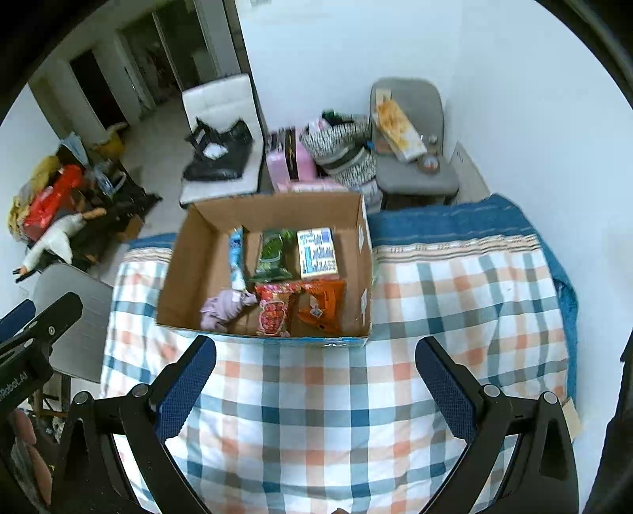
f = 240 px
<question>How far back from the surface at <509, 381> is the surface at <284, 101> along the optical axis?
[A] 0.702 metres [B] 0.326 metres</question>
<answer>A</answer>
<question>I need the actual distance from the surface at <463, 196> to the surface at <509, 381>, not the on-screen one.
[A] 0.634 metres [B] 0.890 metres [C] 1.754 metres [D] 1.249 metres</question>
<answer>B</answer>
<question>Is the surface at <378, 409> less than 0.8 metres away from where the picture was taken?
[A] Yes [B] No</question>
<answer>A</answer>
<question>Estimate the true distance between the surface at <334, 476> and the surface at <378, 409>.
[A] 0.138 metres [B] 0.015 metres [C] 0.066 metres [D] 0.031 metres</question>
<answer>A</answer>
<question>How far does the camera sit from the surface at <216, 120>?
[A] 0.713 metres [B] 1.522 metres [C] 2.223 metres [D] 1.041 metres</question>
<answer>D</answer>
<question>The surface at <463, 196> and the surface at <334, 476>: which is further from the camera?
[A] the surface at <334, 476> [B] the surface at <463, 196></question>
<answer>B</answer>
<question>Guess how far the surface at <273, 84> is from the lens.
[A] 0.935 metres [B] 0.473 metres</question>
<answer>A</answer>
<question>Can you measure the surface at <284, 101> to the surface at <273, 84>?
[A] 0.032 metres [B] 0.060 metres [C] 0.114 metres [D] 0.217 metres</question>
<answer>C</answer>
